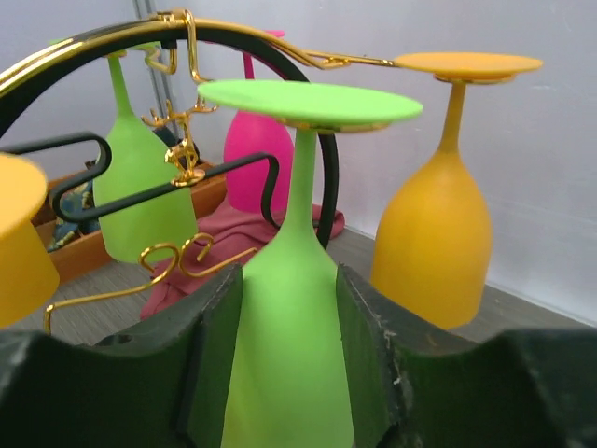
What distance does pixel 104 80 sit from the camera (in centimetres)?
69.6

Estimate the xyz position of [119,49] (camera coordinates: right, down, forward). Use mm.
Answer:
(-82, -84, 171)

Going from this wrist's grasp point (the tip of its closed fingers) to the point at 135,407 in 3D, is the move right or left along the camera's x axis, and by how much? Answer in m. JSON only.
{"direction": "left", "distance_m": 0.023}

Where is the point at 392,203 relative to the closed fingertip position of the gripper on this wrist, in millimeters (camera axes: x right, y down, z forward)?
(70, -35, 102)

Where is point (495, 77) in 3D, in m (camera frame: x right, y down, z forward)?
(0.101, -0.076, 0.181)

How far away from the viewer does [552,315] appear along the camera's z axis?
37.8 centimetres

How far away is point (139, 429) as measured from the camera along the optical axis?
0.198ft

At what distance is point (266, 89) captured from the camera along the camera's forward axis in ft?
0.42

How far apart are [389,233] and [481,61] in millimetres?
113

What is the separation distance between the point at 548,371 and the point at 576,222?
0.42 meters

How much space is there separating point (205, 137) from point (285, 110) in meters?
0.70

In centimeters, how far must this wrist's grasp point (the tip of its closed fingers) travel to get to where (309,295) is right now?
1.9

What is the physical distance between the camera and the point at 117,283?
468mm

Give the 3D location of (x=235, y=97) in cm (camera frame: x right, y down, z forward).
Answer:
(-1.7, -3.8, 10.6)

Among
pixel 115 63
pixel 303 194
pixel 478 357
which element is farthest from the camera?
pixel 115 63

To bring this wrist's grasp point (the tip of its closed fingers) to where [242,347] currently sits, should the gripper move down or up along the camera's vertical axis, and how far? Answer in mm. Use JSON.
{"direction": "down", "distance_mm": 27}

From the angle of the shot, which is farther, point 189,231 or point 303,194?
point 189,231

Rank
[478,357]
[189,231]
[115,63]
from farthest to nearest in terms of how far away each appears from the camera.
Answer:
[189,231]
[115,63]
[478,357]

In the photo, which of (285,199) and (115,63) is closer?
(115,63)

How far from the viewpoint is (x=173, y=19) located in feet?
0.59

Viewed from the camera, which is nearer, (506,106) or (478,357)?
(478,357)

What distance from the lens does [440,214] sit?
217mm

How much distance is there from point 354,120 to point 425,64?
12.1cm

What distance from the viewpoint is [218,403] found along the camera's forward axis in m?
0.11

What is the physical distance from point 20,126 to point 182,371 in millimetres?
737

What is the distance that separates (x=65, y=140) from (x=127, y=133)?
0.11m

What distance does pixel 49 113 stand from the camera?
64.8 cm
